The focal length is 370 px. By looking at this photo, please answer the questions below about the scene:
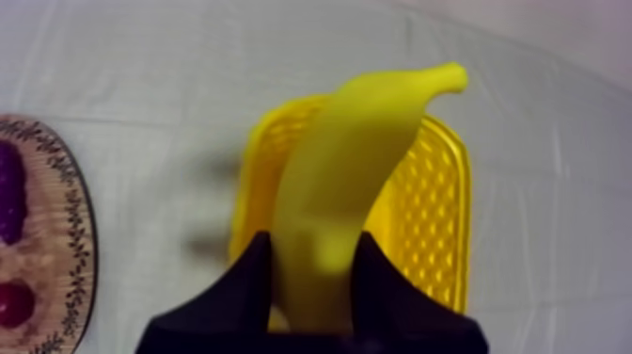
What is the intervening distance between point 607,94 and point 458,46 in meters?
0.323

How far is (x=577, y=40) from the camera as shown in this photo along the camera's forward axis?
425mm

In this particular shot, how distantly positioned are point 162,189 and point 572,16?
0.551 meters

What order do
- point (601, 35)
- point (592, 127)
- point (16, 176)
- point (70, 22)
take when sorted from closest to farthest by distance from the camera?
point (16, 176) < point (70, 22) < point (601, 35) < point (592, 127)

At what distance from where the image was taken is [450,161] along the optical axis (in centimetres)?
29.9

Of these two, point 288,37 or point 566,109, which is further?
point 566,109

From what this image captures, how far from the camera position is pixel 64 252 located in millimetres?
290

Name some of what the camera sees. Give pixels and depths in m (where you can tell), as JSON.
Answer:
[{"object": "yellow basket", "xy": [442, 226], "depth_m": 0.303}, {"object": "banana", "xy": [357, 160]}]

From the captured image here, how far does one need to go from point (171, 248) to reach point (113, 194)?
0.081 metres

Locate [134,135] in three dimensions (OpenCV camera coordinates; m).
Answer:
(-0.194, -0.044, 0.332)

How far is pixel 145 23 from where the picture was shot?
1.158ft

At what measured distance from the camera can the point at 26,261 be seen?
284 mm

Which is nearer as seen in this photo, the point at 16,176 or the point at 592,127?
the point at 16,176

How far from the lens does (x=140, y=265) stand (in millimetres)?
312

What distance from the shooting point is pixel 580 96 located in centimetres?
46.4

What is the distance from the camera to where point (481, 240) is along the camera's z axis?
15.17 inches

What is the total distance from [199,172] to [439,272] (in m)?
0.239

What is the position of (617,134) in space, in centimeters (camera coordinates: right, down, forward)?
(49.5, -7.5, 47.4)
